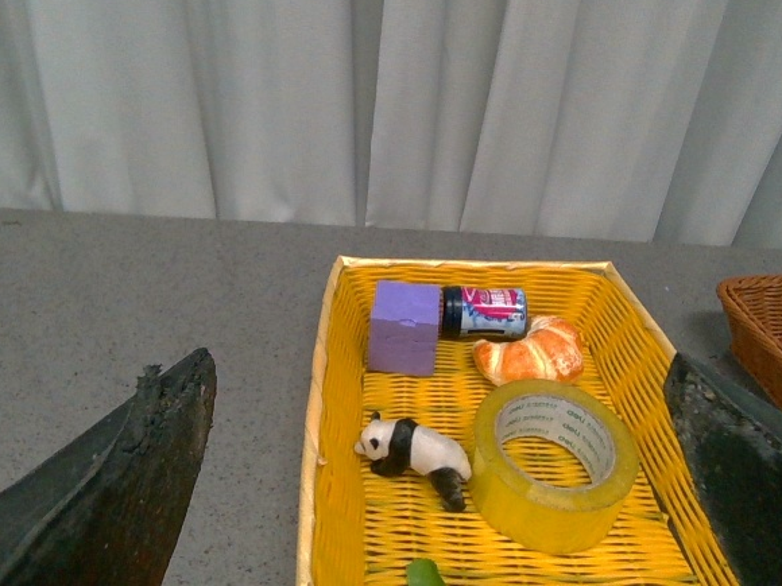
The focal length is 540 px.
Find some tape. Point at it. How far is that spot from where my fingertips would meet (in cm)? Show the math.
Where the fingertips would meet: at (440, 368), depth ≈ 10.2 cm
Tape: at (541, 501), depth ≈ 32.7 cm
Forward = object depth - fingertip depth = 32.7 - 10.2 = 22.5 cm
Right of the fingertips ≈ 8.4 cm
Down from the fingertips ≈ 12.3 cm
Total distance = √(forward² + right² + down²) = √(22.5² + 8.4² + 12.3²) = 27.0 cm
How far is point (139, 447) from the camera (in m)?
0.073
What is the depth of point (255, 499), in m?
0.375
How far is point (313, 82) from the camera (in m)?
0.603
